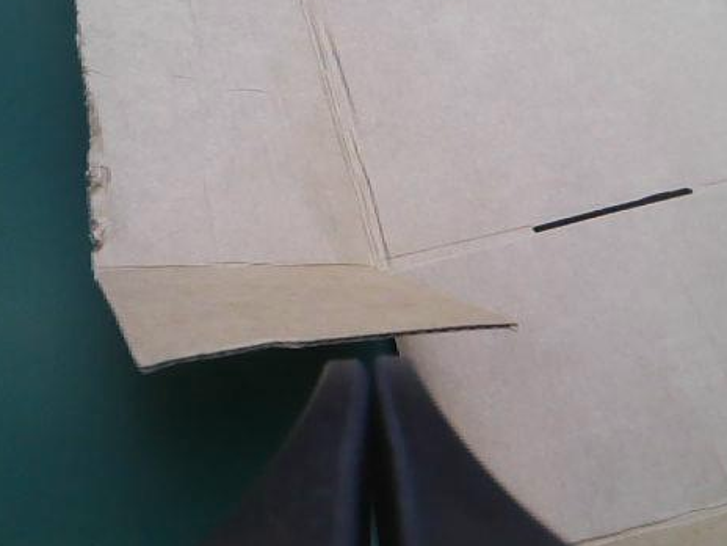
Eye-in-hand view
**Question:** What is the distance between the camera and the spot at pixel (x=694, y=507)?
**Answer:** Roughly 23 centimeters from the viewpoint.

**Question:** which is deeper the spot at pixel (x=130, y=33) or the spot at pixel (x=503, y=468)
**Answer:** The farther one is the spot at pixel (x=130, y=33).

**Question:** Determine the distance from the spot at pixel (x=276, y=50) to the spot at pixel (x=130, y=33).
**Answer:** Straight line: 7 centimeters.

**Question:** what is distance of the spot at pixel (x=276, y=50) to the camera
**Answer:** 33 centimeters from the camera.

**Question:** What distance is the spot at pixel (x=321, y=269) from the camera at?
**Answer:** 28 centimeters, roughly.

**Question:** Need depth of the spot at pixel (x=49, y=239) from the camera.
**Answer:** Close to 30 centimeters.

